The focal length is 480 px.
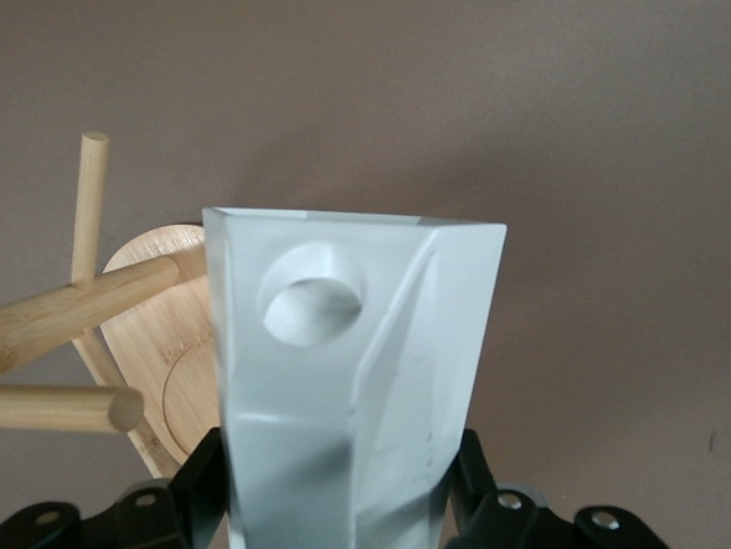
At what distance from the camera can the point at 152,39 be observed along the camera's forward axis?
350 mm

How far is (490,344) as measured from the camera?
40.1cm

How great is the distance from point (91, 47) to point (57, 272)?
0.167 metres

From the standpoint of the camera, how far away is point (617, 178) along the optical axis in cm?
38.8

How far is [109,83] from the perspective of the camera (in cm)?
35.2

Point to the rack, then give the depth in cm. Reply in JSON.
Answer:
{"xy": [96, 342], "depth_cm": 22.6}

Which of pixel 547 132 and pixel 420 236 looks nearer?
pixel 420 236

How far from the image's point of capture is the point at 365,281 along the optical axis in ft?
0.376

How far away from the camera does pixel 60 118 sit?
1.158 ft

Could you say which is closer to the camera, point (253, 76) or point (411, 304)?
point (411, 304)

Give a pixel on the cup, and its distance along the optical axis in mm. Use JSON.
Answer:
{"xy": [356, 393], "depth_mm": 108}

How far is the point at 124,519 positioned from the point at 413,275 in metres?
0.084

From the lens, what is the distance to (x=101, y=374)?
0.722 feet

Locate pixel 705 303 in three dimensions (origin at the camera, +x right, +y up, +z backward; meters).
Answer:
(0.294, -0.025, -0.408)

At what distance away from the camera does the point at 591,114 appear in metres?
0.379

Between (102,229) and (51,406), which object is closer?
(51,406)

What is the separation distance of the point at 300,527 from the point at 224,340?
1.95 inches

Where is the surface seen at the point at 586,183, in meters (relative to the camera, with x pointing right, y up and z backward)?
(0.179, 0.074, -0.386)

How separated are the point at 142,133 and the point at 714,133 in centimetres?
45.1
